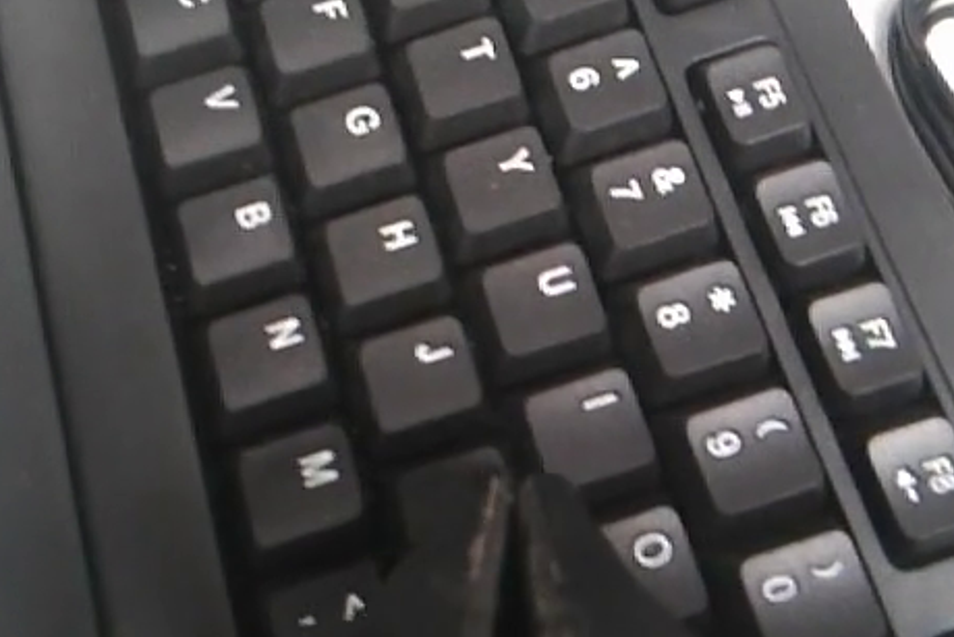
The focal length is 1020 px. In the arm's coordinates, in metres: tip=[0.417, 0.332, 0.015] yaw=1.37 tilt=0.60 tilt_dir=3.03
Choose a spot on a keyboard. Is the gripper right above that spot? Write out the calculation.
Keyboard: at (67, 256)
Going straight down, the gripper lands at: (512, 601)
Error right in the picture ≈ -0.064 m
Error up in the picture ≈ 0.046 m
Picture right, in the arm's axes = (cos(yaw), sin(yaw)) = (cos(1.37), sin(1.37)) = (0.199, 0.980)
Picture up, in the arm's axes = (-sin(yaw), cos(yaw)) = (-0.980, 0.199)
Move = error right × picture right + error up × picture up = -0.064 × (0.199, 0.980) + 0.046 × (-0.980, 0.199) = (-0.058, -0.054) m
Target = tip + move = (0.417, 0.332) + (-0.058, -0.054) = (0.359, 0.278) m
Distance to move = √((-0.058)² + (-0.054)²) = 0.079 m
Lined up (within 0.02 m)? 0.079 ≥ 0.02, so no
